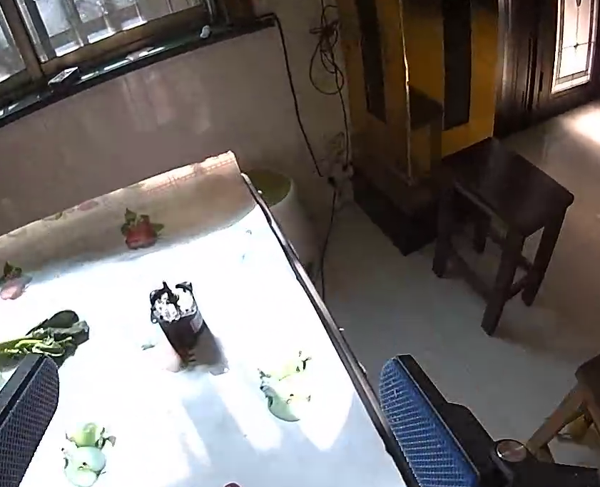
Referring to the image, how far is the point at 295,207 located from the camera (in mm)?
1507

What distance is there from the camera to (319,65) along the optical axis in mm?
1427

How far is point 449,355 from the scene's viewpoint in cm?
127.5

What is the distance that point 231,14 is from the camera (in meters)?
1.204

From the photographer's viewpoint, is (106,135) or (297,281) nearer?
(297,281)

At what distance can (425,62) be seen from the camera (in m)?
1.180

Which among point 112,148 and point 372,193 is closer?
point 112,148

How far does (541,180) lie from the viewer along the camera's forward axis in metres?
1.139

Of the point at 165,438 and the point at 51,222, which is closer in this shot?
the point at 165,438

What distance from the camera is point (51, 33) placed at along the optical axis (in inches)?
42.69

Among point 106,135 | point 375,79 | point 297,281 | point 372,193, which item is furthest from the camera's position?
point 372,193

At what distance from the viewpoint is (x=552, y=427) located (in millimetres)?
862

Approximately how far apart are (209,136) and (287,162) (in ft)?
1.081

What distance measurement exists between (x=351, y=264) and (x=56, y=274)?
1.110 metres

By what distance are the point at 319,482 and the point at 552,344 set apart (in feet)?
3.806

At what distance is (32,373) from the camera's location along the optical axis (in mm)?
90

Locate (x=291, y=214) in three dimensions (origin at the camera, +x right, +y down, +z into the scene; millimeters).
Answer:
(-29, -96, 1489)

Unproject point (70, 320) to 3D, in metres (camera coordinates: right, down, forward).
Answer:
(-0.332, 0.116, 0.570)

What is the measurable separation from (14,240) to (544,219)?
4.062 ft

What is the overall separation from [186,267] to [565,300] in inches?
52.03

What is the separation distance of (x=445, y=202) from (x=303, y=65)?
64.9cm

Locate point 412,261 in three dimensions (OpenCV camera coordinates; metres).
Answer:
(0.415, 0.065, 1.572)

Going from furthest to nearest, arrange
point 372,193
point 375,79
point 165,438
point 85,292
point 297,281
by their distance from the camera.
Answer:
point 372,193, point 375,79, point 85,292, point 297,281, point 165,438
